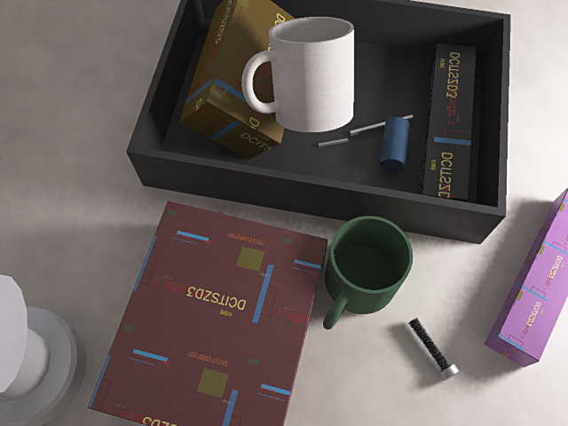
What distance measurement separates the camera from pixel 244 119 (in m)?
0.564

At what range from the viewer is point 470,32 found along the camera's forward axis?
65.6 cm

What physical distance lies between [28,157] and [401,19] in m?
0.471

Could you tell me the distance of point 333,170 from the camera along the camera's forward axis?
628 millimetres

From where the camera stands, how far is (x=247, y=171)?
54.5 cm

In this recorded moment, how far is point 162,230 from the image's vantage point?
0.530m

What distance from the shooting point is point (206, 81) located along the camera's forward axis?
568mm

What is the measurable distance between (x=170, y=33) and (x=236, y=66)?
10.3cm

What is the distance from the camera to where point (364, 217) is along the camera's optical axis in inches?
20.56

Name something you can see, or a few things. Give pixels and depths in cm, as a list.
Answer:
- mug [307, 74]: 51.2 cm
- bolt [434, 351]: 53.4 cm

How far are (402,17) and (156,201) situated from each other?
0.363m

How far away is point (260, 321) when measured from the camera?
49.4 centimetres

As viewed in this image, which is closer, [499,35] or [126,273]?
[126,273]

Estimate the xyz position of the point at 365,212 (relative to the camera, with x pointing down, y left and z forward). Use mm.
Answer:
(0, -85, 576)

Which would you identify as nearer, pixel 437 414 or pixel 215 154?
pixel 437 414

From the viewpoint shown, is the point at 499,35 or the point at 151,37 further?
the point at 151,37

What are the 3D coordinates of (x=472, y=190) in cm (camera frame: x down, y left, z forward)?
(-2.6, -21.3, 61.8)

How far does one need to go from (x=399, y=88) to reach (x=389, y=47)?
0.065 metres
